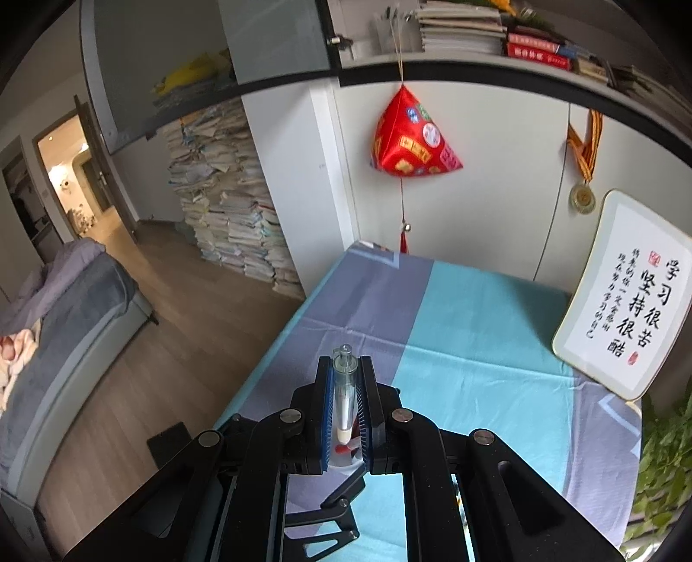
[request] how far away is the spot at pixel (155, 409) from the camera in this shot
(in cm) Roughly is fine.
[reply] 86 cm
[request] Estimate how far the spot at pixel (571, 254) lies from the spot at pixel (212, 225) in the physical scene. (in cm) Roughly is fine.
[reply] 152 cm
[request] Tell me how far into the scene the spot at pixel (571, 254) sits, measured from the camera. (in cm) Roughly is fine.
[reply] 46 cm
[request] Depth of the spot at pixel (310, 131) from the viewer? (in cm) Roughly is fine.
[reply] 54 cm
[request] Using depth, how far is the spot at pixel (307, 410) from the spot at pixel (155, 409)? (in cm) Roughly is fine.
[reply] 120 cm
